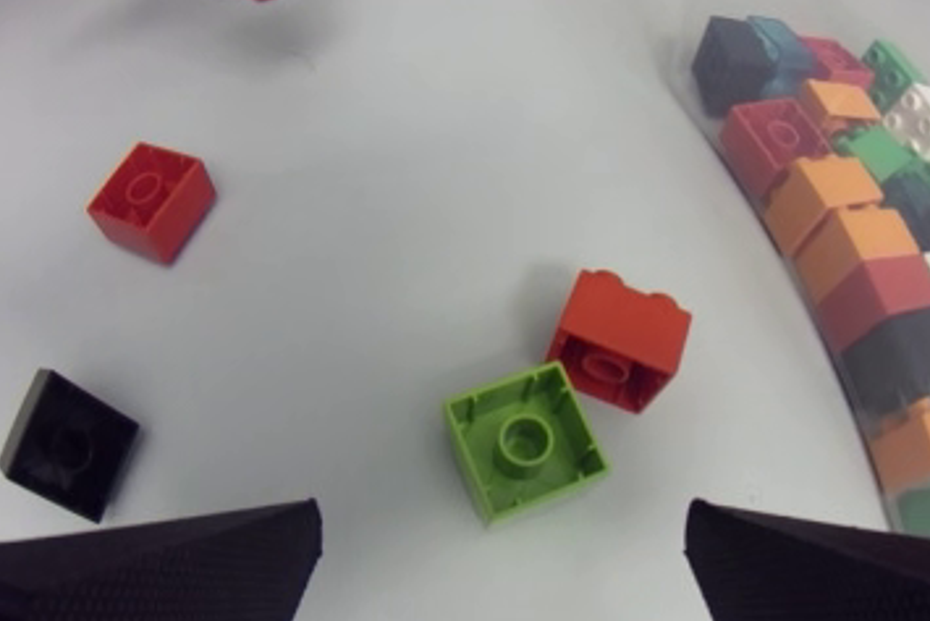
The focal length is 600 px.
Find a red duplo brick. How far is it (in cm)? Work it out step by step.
Location: (619, 341)
Endpoints: (561, 317), (677, 366)
Apparent size = sqrt((677 - 561)**2 + (366 - 317)**2) = 126 px
Real size ~ 3.1 cm
Distance = focal length * real size / apparent size = 600 * 3.1 / 126 = 14.8 cm
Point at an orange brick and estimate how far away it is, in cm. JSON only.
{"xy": [829, 184], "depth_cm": 16.2}
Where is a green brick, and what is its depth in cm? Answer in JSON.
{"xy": [525, 446], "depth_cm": 15.0}
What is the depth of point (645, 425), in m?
0.17
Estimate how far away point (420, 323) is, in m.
0.17
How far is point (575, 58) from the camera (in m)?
0.23
